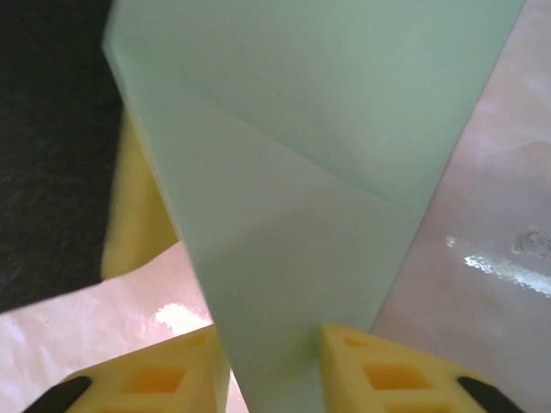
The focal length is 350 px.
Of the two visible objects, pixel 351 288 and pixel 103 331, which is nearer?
pixel 351 288

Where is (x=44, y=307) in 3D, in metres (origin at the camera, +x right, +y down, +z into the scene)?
(-0.096, 0.042, 0.144)

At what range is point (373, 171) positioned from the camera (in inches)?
4.12

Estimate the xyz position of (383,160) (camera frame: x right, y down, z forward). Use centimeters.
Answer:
(3.2, -1.3, 10.4)

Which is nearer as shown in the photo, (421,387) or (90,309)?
(421,387)

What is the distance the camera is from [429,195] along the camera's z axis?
102mm

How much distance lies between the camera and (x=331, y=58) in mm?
105

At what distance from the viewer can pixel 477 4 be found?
0.10 metres

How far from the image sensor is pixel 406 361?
0.07 m

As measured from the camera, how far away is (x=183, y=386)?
0.06 meters

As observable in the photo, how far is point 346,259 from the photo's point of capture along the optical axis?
102 millimetres

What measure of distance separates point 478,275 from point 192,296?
91 mm

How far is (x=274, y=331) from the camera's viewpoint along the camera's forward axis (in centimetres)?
9.3

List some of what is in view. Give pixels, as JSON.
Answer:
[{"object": "sheet", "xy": [291, 212]}]

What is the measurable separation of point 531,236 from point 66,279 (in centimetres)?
10.8

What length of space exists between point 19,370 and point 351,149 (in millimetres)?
163

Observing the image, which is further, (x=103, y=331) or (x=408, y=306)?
(x=103, y=331)
